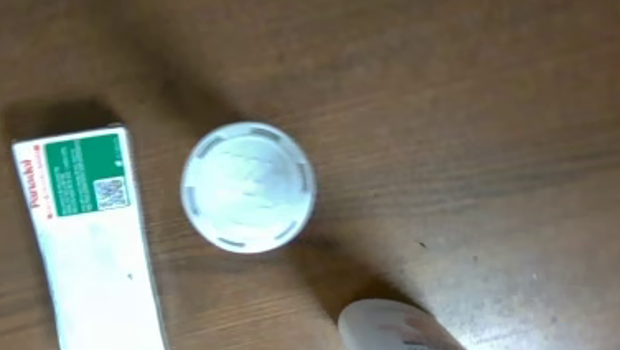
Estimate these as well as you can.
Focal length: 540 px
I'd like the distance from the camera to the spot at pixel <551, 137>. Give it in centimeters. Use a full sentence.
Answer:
From where the picture was taken, the spot at pixel <551, 137> is about 29.2cm away.
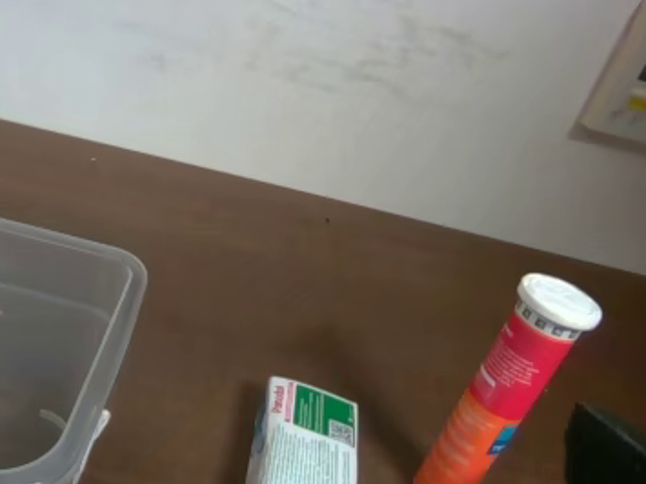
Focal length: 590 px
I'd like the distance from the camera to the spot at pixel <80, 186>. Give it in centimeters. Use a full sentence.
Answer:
From where the picture was taken, the spot at pixel <80, 186> is about 50.1cm away.
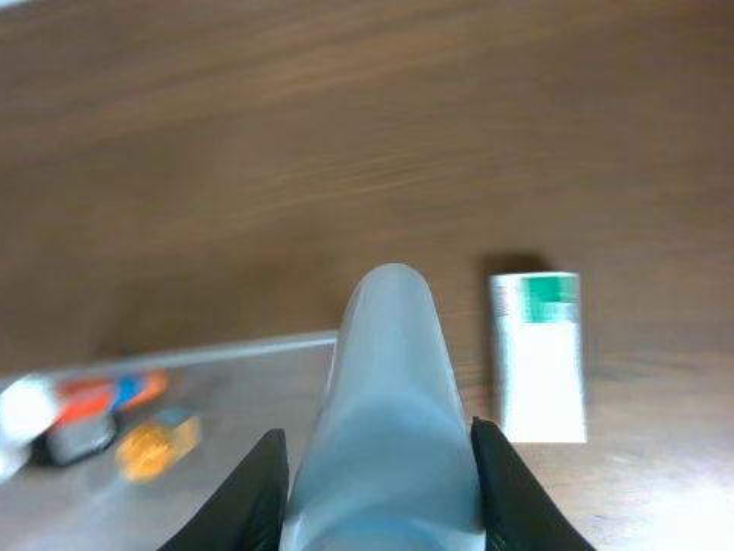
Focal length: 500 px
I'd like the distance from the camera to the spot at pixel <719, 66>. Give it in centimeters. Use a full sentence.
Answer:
From where the picture was taken, the spot at pixel <719, 66> is about 38.0cm away.
